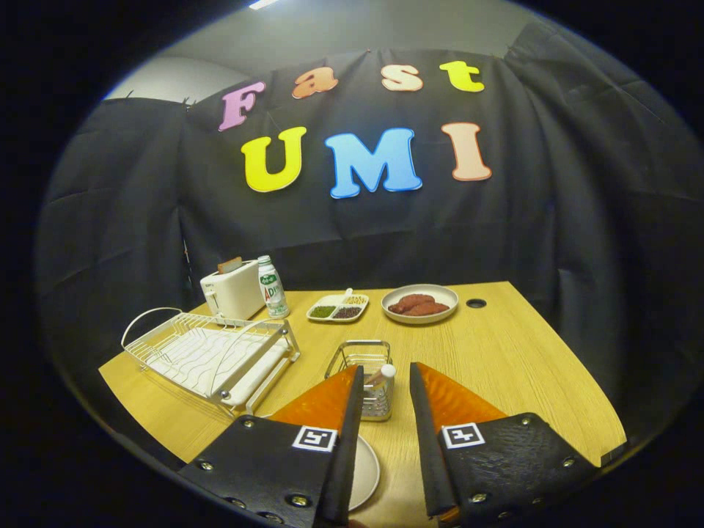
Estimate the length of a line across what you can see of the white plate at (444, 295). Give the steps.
Physical size: about 20.2 cm
Edge pixels: (381, 303), (457, 303)
Size in the image = 457 - 381 = 76 px
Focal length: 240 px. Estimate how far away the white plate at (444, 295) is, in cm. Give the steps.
Distance from the camera = focal length * physical size / size in the image = 240 * 20.2 / 76 = 63.8 cm
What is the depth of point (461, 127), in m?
0.76
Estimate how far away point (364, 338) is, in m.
0.50
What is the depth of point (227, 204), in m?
0.83
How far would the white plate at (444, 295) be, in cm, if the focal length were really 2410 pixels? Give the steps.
Distance from the camera = focal length * physical size / size in the image = 2410 * 20.2 / 76 = 640.6 cm
